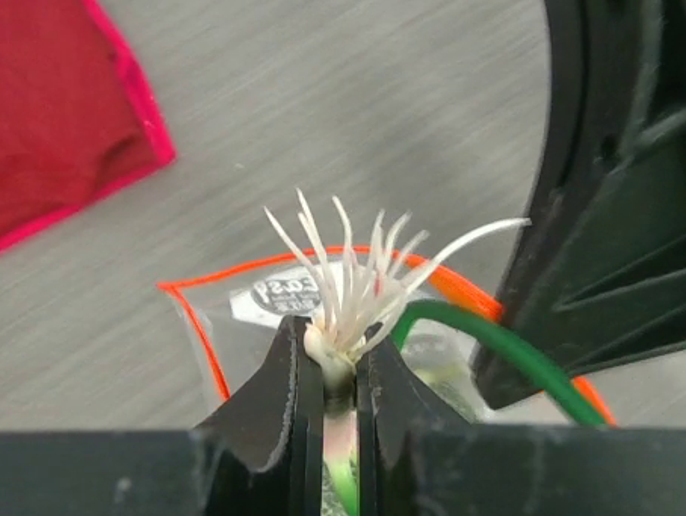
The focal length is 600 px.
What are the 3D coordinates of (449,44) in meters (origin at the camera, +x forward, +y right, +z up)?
(0.460, 0.083, 0.165)

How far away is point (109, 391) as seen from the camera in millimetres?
396

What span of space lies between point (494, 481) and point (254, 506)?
0.068ft

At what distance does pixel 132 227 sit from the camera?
42.7cm

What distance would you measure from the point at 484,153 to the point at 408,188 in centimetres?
6.2

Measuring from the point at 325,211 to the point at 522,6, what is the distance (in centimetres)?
23.0

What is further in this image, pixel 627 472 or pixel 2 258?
pixel 2 258

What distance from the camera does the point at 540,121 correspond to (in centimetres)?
44.0

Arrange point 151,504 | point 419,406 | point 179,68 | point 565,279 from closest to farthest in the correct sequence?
1. point 151,504
2. point 419,406
3. point 565,279
4. point 179,68

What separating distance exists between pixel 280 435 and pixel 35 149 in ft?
1.322

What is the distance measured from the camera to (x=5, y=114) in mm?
418

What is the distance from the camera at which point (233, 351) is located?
1.318 ft

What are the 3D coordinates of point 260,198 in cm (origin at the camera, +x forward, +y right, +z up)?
(43.0, -5.9, 4.2)

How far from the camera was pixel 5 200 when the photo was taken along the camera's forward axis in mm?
406

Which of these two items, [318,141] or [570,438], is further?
[318,141]

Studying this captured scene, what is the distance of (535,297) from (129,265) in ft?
1.087

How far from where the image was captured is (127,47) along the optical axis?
466 millimetres

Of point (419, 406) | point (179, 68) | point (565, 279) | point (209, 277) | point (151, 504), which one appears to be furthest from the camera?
point (179, 68)

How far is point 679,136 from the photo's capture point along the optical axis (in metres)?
0.135

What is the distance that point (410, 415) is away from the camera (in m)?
0.087

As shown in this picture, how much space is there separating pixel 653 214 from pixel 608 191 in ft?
0.056

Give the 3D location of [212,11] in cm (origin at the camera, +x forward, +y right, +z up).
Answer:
(47.4, -10.4, 19.6)

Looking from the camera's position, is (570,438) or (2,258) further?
(2,258)
